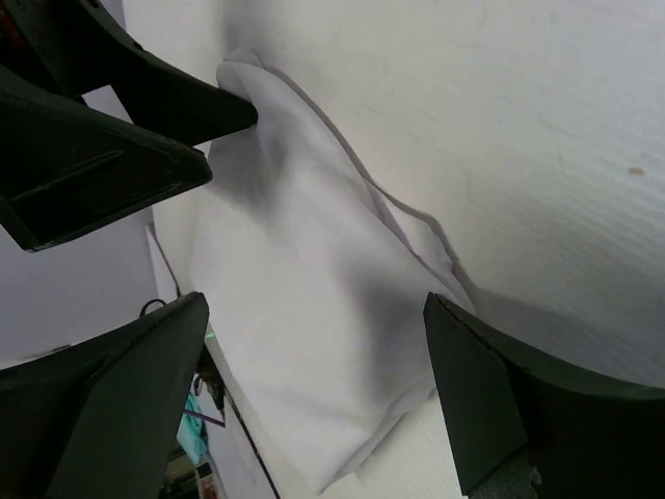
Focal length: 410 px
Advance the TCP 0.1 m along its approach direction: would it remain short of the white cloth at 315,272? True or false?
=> false
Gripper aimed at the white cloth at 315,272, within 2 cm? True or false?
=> false
